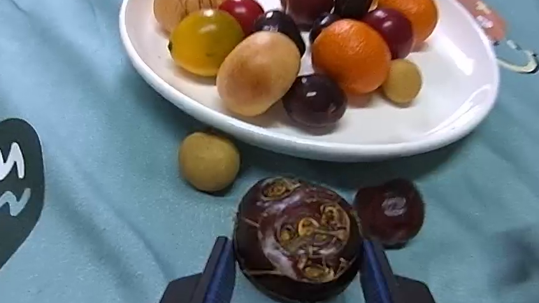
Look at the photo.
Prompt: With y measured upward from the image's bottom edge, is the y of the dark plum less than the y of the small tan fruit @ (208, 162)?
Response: yes

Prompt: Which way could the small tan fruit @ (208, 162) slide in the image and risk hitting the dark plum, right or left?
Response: right

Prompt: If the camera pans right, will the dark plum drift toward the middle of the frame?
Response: yes

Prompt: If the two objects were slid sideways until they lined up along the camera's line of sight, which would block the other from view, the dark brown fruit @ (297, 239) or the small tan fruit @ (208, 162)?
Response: the dark brown fruit

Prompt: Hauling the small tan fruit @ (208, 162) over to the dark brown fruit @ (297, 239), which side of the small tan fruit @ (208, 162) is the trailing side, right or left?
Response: left

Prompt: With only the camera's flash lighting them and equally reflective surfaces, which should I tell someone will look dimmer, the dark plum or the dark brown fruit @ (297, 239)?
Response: the dark plum

